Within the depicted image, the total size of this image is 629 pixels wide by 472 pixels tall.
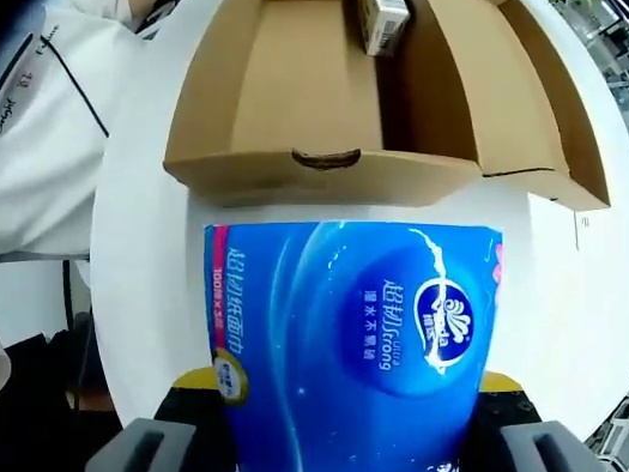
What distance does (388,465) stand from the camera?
1.92 inches

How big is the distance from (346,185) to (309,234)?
3.24 inches

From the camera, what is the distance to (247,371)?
2.40 inches

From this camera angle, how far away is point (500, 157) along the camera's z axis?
10.5 centimetres

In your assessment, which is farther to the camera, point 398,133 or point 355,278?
point 398,133

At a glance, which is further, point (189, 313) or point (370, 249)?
point (189, 313)

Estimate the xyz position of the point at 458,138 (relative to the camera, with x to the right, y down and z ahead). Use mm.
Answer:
(77, -56, 116)

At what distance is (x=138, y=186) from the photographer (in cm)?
19.5

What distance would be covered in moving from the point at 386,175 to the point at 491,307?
0.082 metres

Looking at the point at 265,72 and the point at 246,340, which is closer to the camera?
the point at 246,340

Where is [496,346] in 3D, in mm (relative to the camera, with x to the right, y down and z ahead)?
(176, 106, 181)

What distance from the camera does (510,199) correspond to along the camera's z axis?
0.645ft

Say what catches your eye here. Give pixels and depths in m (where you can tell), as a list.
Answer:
- shoe box (307,97): 0.197 m
- white table (560,288)
- blue tissue pack (349,367): 0.056 m

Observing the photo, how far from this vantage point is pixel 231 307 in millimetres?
65

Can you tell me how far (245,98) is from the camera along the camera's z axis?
0.648 feet

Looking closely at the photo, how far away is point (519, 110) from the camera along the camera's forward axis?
11.9 centimetres

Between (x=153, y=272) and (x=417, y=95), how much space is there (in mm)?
257

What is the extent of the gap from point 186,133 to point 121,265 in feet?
0.517
